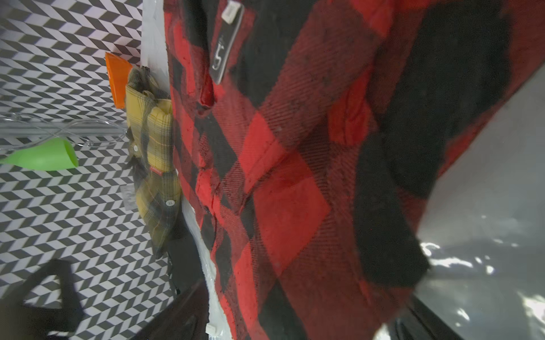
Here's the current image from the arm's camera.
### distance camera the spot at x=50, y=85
The spot at x=50, y=85 sits about 18.1in away.

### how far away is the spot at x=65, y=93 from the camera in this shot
It's 19.6in away.

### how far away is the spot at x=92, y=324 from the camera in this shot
Depth: 21.8in.

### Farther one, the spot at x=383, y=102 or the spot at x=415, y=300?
the spot at x=415, y=300

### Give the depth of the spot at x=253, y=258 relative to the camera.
It's 4.1in away.

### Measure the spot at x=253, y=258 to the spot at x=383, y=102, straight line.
Around 3.6in, point to point.

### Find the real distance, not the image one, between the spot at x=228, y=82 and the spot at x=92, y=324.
approx 32.4in

